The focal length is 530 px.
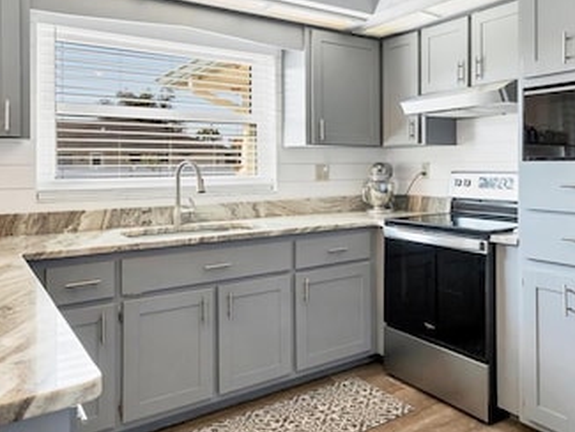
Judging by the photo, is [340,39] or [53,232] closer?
[53,232]

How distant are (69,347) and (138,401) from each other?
1.62m

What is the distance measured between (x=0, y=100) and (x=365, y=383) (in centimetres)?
230

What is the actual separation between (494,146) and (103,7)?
2259mm

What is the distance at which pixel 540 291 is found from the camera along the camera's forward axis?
2215mm

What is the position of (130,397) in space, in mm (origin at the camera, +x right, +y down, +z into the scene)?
(-676, 800, 2532)

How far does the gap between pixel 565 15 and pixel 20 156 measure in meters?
2.64

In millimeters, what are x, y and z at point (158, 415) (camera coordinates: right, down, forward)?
(-571, 910, 2605)

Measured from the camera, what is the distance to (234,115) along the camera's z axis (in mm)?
3467

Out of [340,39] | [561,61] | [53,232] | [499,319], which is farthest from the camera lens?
[340,39]

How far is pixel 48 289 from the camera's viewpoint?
236cm

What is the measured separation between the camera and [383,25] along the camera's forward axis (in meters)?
3.18

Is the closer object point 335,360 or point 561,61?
point 561,61

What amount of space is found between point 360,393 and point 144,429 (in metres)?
1.08

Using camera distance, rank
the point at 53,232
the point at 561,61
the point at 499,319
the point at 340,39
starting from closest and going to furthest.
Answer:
the point at 561,61, the point at 499,319, the point at 53,232, the point at 340,39

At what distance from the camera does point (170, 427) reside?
269 centimetres

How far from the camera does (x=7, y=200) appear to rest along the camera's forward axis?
282 centimetres

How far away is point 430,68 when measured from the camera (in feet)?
10.2

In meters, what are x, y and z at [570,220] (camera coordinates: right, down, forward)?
(1.19, 0.02, 2.06)

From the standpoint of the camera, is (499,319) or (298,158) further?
(298,158)

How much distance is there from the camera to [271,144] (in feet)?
11.6

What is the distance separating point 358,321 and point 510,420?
1.00 m

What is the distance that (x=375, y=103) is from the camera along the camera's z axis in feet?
11.5
